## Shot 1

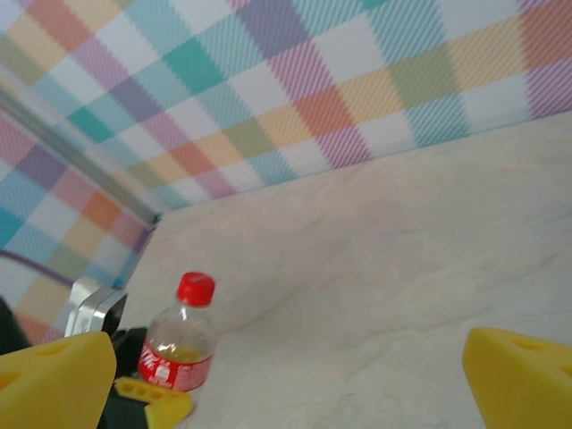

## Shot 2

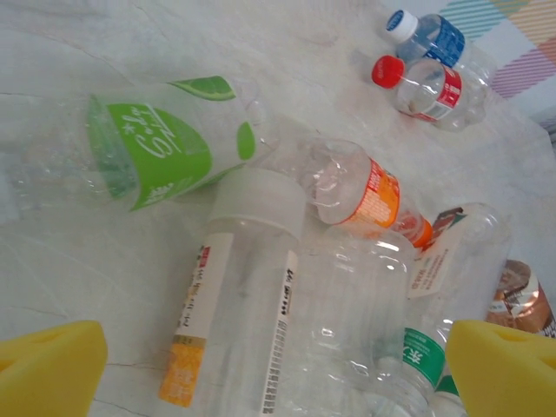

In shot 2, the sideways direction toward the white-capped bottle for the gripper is left.
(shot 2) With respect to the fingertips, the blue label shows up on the right side of the frame.
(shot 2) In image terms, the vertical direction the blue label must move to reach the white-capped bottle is down.
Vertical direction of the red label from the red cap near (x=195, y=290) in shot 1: down
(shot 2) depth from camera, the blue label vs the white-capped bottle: farther
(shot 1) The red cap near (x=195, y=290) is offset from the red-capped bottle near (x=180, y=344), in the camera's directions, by 1.3 cm to the right, 4.6 cm up and 0.2 cm back.
